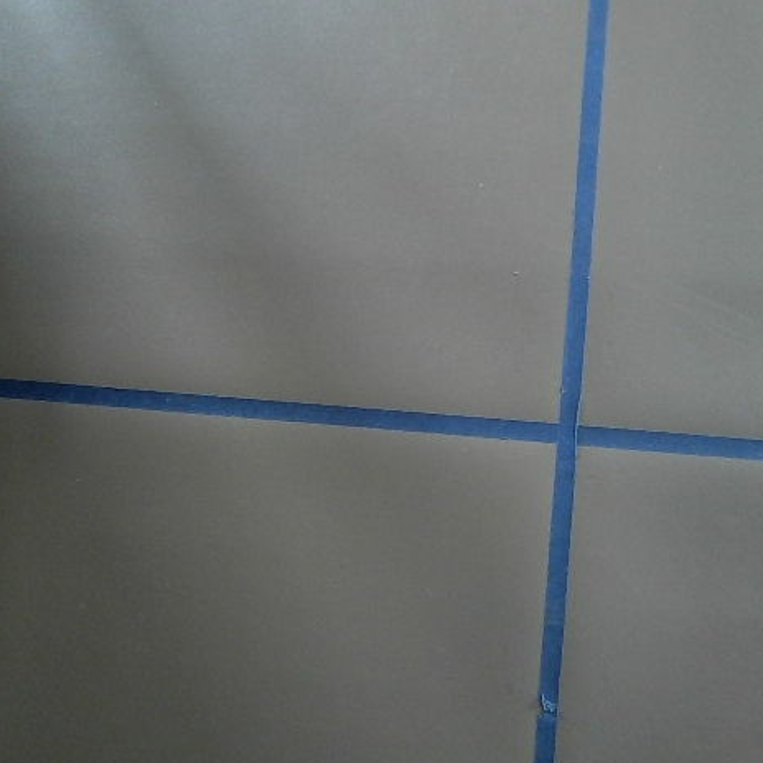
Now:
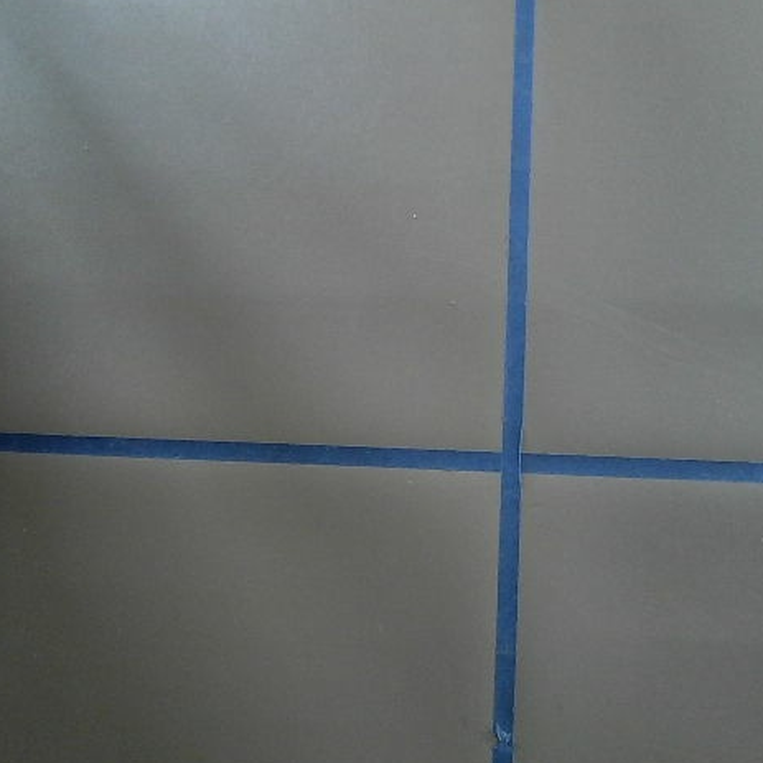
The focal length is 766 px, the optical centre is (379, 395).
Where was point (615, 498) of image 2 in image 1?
[670, 474]
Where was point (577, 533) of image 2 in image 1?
[630, 507]
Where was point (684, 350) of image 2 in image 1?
[745, 330]
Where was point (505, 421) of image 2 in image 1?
[562, 392]
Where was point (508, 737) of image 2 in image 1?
[552, 707]
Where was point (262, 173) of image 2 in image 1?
[331, 137]
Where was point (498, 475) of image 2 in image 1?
[553, 446]
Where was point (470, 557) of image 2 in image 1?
[522, 527]
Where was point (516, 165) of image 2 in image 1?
[584, 140]
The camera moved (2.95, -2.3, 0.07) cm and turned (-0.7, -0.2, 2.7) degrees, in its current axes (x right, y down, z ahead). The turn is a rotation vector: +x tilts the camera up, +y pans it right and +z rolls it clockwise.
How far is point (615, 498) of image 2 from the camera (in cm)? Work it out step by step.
Same point in image 1: (670, 474)
Lens distortion: small
Without the rotation = (670, 474) rotated by (0.7, 0.2, -2.7) degrees = (676, 451)
Shift in x = 676 − 615 = 61 px
Pixels from centre = 676 − 379 = 297 px
Depth = (focal length × move right − pixels from centre × move ahead) / shift = (766 × 2.95 − 297 × 0.07) / 61 = (2259.7 − 20.79) / 61 = 2238.91 / 61 = 36.7 cm
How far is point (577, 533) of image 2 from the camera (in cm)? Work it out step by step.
Same point in image 1: (630, 507)
Lens distortion: small
Without the rotation = (630, 507) rotated by (0.7, 0.2, -2.7) degrees = (637, 486)
Shift in x = 637 − 577 = 60 px
Pixels from centre = 637 − 379 = 258 px
Depth = (focal length × move right − pixels from centre × move ahead) / shift = (766 × 2.95 − 258 × 0.07) / 60 = (2259.7 − 18.06) / 60 = 2241.64 / 60 = 37.4 cm
